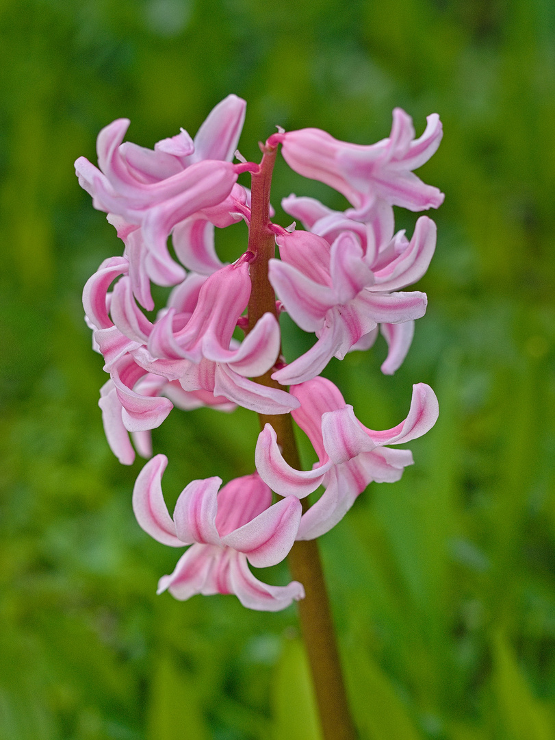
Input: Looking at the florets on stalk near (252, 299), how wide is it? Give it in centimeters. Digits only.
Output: 6.7
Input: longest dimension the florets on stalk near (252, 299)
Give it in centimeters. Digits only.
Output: 10.3
